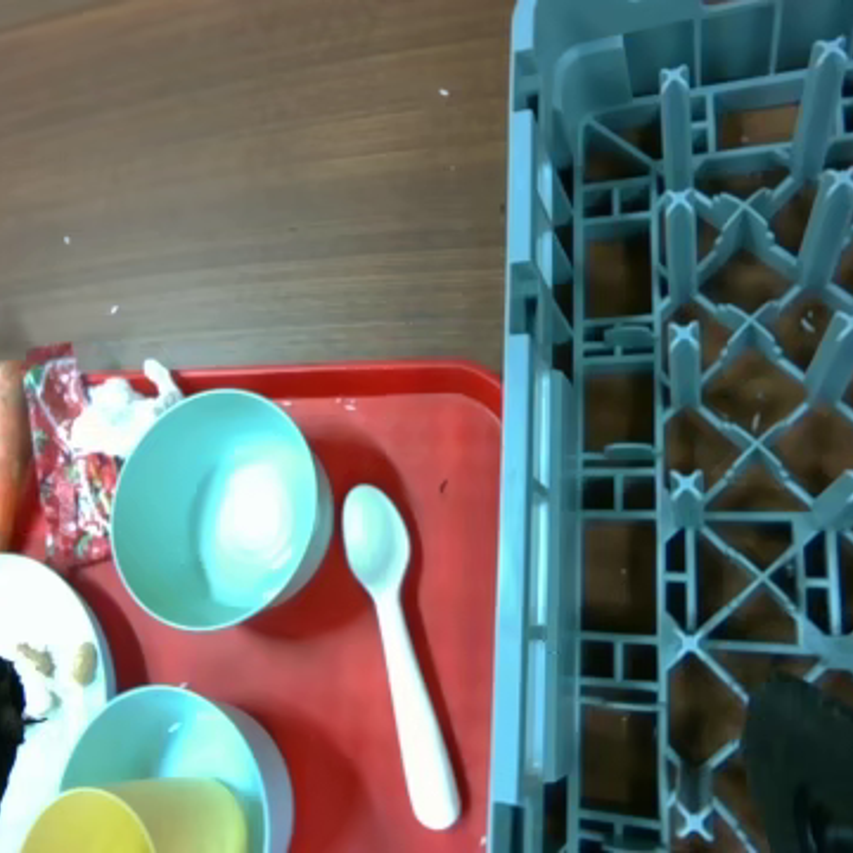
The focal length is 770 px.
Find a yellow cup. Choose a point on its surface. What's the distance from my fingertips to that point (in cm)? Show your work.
Where the fingertips would meet: pixel (377, 706), depth ≈ 9.5 cm
Yellow cup: pixel (152, 816), depth ≈ 31.0 cm
Ahead = object depth - fingertip depth = 31.0 - 9.5 = 21.5 cm
Right of the fingertips ≈ -9.2 cm
Down from the fingertips ≈ 12.4 cm
Total distance = √(ahead² + right² + down²) = √(21.5² + (-9.2)² + 12.4²) = 26.5 cm
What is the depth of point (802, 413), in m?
0.318
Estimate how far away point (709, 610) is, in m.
0.318
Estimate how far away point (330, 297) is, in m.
0.440
